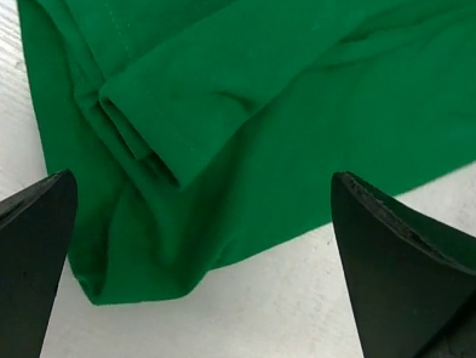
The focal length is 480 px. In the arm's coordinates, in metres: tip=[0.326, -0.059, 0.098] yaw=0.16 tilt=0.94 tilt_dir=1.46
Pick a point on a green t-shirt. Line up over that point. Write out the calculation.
Green t-shirt: at (216, 68)
Going straight down, the gripper lands at: (157, 164)
Error right in the image ≈ 0.025 m
Error up in the image ≈ 0.045 m
Image right, in the arm's axes = (cos(yaw), sin(yaw)) = (cos(0.16), sin(0.16)) = (0.987, 0.159)
Image up, in the arm's axes = (-sin(yaw), cos(yaw)) = (-0.159, 0.987)
Move = error right × image right + error up × image up = 0.025 × (0.987, 0.159) + 0.045 × (-0.159, 0.987) = (0.018, 0.048) m
Target = tip + move = (0.326, -0.059) + (0.018, 0.048) = (0.344, -0.011) m
Length of the move = √(0.018² + 0.048²) = 0.051 m
Lined up already (within 0.02 m)? 0.051 ≥ 0.02, so no
